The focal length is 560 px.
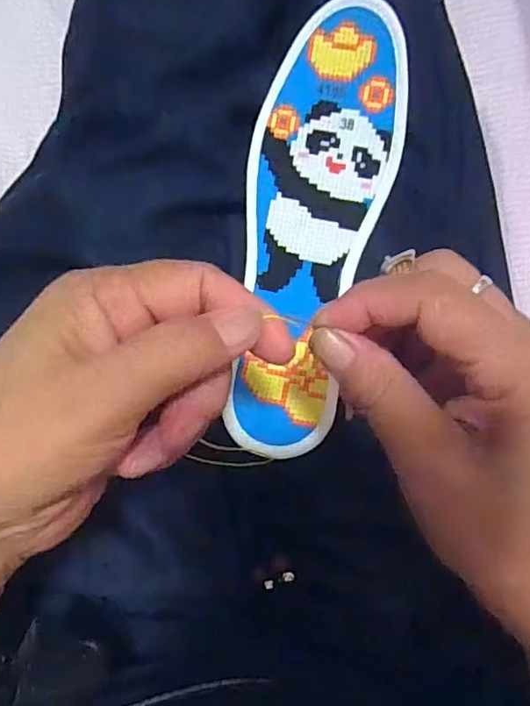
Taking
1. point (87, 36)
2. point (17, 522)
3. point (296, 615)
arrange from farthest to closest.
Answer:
point (87, 36)
point (296, 615)
point (17, 522)

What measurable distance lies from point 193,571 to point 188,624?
0.025 m

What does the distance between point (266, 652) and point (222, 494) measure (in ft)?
0.263

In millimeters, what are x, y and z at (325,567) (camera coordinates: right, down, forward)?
(31, 111, 288)

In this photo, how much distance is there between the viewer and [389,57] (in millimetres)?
276

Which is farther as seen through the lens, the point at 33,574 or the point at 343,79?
the point at 343,79

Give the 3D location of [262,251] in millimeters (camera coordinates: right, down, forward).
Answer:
(-1, -53, 293)

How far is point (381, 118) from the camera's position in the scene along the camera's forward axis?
284 mm

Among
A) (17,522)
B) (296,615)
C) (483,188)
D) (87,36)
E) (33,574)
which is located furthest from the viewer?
(483,188)

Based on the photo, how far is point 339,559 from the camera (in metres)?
0.288

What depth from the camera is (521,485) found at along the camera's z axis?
0.157 metres

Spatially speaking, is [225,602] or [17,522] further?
[225,602]

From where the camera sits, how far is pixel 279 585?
0.945ft

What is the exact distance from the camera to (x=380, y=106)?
0.927 feet

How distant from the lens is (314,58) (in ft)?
0.934

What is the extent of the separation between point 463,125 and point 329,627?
306 millimetres

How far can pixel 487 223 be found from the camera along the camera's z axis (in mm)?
357

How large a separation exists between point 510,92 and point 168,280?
315 millimetres

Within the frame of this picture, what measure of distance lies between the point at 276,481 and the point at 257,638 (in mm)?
77

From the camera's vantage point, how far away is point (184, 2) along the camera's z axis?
0.993 ft

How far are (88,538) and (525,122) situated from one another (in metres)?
0.373

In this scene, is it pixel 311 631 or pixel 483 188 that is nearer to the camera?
pixel 311 631

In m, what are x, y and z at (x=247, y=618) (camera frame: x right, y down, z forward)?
(-0.009, 0.135, 0.282)
